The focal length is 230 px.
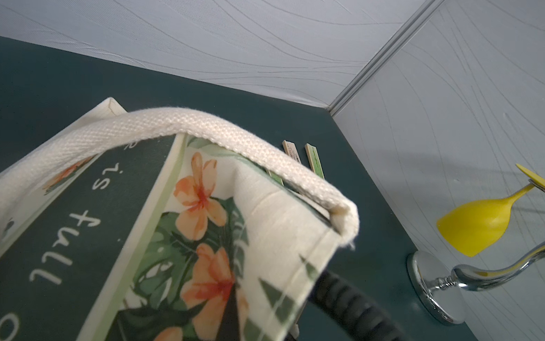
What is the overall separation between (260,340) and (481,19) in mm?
818

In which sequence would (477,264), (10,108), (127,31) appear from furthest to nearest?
(477,264)
(127,31)
(10,108)

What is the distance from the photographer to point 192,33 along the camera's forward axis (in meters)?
0.46

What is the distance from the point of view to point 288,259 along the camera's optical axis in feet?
0.25

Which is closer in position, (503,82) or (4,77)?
(4,77)

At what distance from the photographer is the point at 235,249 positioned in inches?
3.36

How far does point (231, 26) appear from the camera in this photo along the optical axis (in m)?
0.48

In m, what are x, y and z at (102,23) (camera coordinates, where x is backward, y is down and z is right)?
(-0.375, -0.245, -0.303)

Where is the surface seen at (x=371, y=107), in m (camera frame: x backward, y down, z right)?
(-0.793, -0.191, 0.310)

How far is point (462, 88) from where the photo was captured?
0.63 m

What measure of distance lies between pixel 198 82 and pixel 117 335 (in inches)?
21.11

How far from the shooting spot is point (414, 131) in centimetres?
70.5

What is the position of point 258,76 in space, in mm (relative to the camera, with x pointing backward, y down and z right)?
(-622, -235, -41)

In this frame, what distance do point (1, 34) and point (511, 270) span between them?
0.98m

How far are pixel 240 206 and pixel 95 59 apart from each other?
0.50 meters

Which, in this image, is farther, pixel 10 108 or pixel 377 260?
pixel 377 260

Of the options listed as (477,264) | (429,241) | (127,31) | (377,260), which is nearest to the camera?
(127,31)

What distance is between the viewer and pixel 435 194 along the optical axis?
672mm

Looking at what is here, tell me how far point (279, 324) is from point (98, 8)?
0.51 meters

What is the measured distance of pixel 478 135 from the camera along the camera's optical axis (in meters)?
0.61

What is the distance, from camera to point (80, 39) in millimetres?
379

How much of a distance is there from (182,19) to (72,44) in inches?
8.02

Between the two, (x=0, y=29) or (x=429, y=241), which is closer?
(x=0, y=29)
